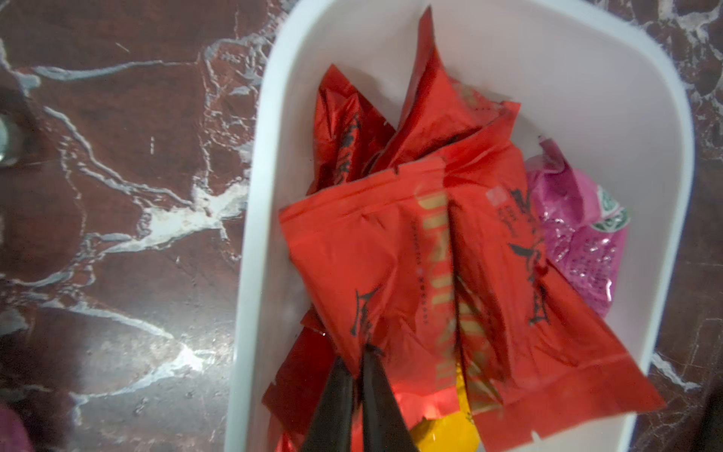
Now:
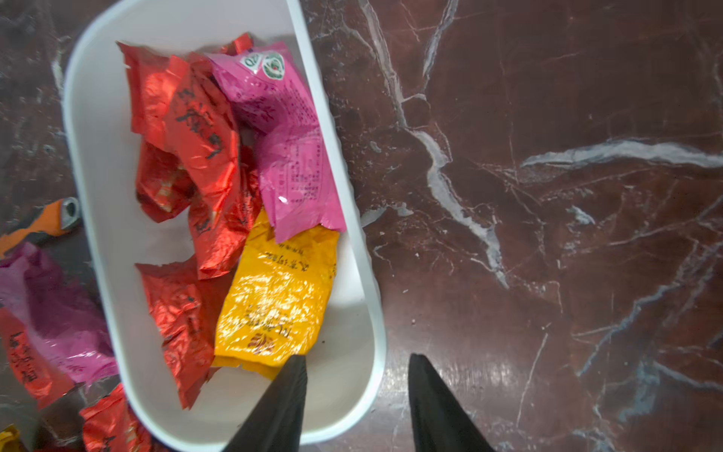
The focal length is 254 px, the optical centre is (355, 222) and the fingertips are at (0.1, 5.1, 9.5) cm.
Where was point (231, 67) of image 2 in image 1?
[588, 195]
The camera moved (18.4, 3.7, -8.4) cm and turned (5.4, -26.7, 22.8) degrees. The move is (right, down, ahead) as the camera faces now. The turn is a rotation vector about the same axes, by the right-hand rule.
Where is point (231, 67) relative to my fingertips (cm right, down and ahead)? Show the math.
Same point in image 1: (588, 195)
Lens distortion: small
Corrected for the turn = (588, 195) rotated by (-5.4, 26.7, -22.8) degrees = (920, -1)
Shift in x = 920 - 231 = 689 px
Pixels from centre = 920 - 355 = 565 px
Depth = (focal length * move right - pixels from centre * move ahead) / shift = (254 * 18.4 - 565 * (-8.4)) / 689 = (4673.6 - (-4746)) / 689 = 9419.6 / 689 = 13.7 cm
Right of the camera: about -6.7 cm
Down from the camera: about -7.8 cm
From the fingertips = (right, down, depth) - fingertips = (-6.7, -7.8, 13.7) - (0.1, 5.1, 9.5) = (-6.8, -12.9, 4.2) cm
Between the fingers? no
